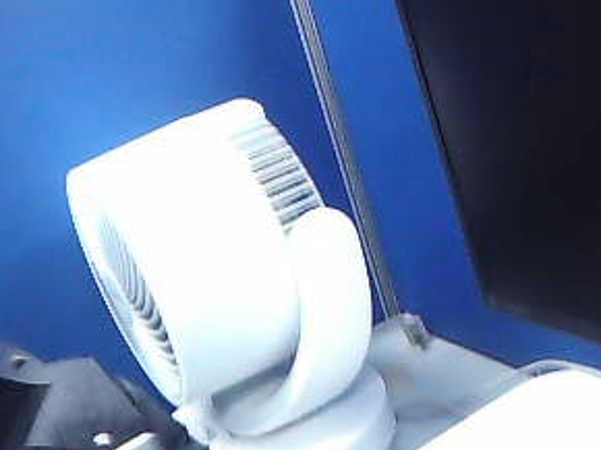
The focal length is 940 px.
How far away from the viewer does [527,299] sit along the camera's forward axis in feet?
1.616

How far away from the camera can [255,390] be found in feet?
2.424

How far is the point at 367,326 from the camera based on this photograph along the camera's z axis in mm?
673

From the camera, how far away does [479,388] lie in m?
0.797

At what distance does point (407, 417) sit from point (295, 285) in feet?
0.677

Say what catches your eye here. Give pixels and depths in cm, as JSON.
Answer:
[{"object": "white fan", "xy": [226, 320], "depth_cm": 63.2}]

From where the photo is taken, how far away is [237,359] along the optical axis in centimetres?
65.5

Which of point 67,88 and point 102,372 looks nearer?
point 102,372

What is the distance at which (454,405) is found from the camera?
78.3 cm

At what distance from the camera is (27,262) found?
0.778 metres

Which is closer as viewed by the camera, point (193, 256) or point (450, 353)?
point (193, 256)

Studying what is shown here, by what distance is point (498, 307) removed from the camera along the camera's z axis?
52.1cm

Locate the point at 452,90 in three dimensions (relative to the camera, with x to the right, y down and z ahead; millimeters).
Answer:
(74, -65, 468)

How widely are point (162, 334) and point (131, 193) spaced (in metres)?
0.102

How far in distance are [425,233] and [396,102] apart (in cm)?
12.2

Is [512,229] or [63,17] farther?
[63,17]

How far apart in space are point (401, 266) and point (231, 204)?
321mm

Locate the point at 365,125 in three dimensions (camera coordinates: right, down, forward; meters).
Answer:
(0.059, -0.090, 0.866)
